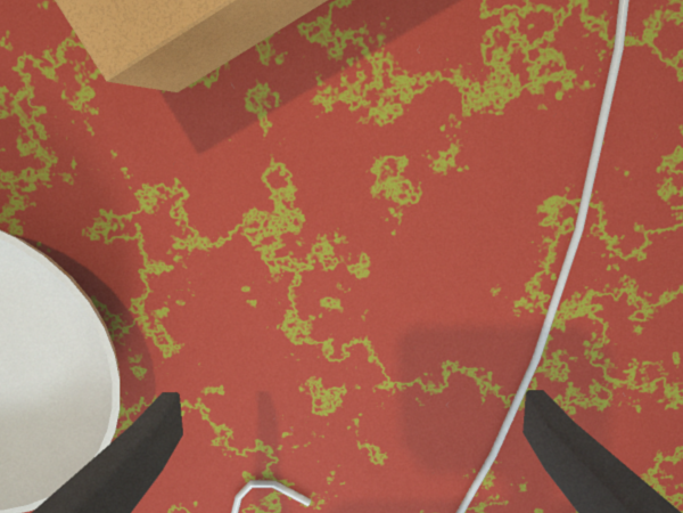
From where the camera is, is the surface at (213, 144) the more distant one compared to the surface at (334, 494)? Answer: No
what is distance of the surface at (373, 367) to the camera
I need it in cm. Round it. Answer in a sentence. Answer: The surface at (373, 367) appears at a camera distance of 24 cm.
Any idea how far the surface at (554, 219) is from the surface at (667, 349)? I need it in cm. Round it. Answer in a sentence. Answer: The straight-line distance between the surface at (554, 219) and the surface at (667, 349) is 8 cm.
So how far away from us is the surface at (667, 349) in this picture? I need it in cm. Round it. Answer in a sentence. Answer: The camera sees the surface at (667, 349) at a depth of 23 cm.
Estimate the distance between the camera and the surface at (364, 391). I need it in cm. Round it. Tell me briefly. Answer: The depth of the surface at (364, 391) is 24 cm.
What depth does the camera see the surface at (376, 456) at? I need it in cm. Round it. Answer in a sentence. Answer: The camera sees the surface at (376, 456) at a depth of 25 cm.
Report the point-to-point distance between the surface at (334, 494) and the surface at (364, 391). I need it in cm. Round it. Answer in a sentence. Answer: In the real scene, the surface at (334, 494) and the surface at (364, 391) are separated by 6 cm, point to point.
